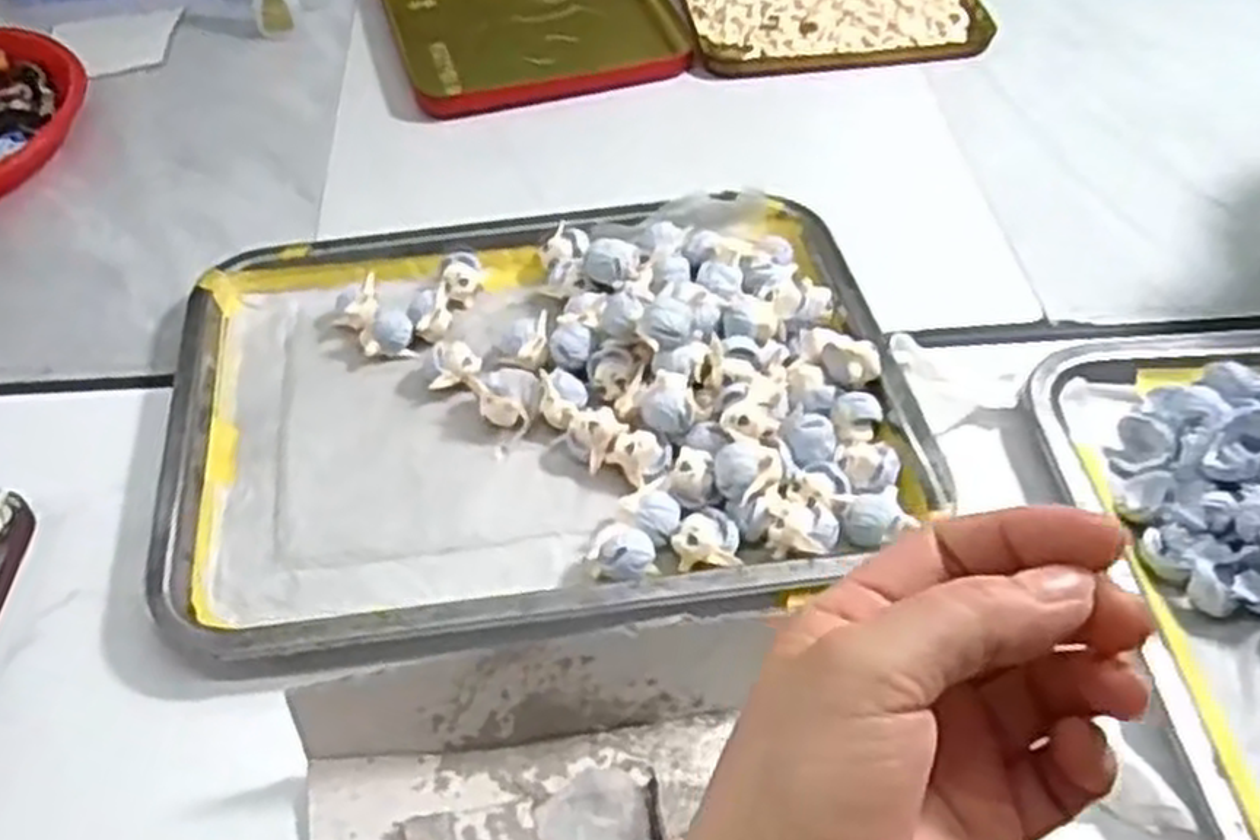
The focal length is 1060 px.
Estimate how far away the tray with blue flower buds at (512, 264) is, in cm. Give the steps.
Endpoints: (144, 575), (945, 464)
True size ≈ 39.5 cm
Size in the image = √((945 - 144)² + (575 - 464)²) = 809 px
Distance from the camera = focal length · true size / size in the image = 1060 · 39.5 / 809 = 51.8 cm
